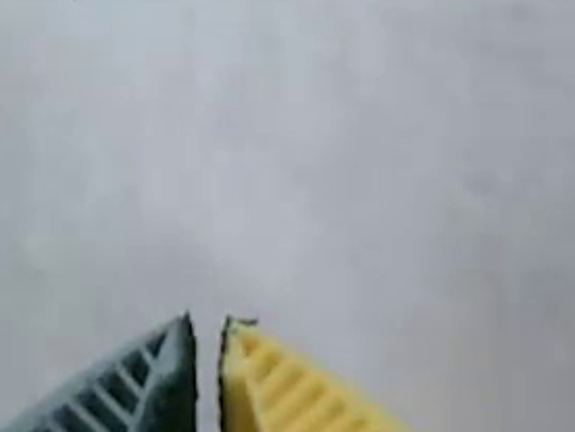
Compute the norm of the vector from pixel (x=111, y=193) to pixel (x=467, y=426). I need it in cm. 8.6 cm
Compute the norm of the vector from pixel (x=40, y=163) to pixel (x=280, y=430). I need it in cm. 11.3 cm
Compute the norm of the vector from pixel (x=544, y=38) to pixel (x=463, y=218). I need it in cm. 4.7 cm
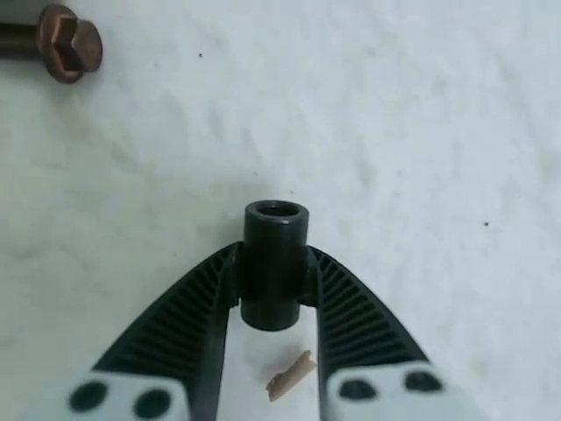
Compute the norm of the vector from pixel (x=518, y=178) to pixel (x=349, y=153). I need it in cm. 5.7 cm
Compute the norm of the vector from pixel (x=34, y=267) to pixel (x=479, y=346). I need it in cm. 15.6 cm
Compute the norm of the vector from pixel (x=474, y=207) to pixel (x=457, y=110). I need it in cm. 3.3 cm
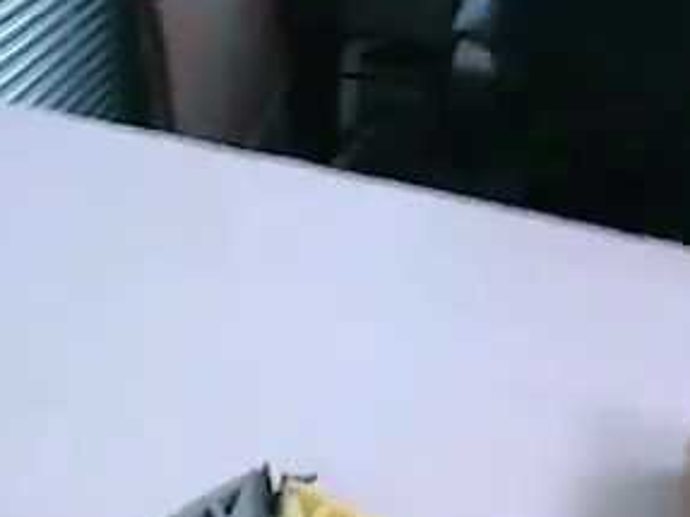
Compute the norm of the vector from pixel (x=179, y=385) to pixel (x=304, y=232). I need it in cm. 13.5 cm
Compute the norm of the vector from pixel (x=503, y=97) to pixel (x=525, y=424). I need it in cm. 37.0 cm
Compute the norm of the vector from pixel (x=111, y=361) to pixel (x=217, y=248). I need it in cm. 9.7 cm
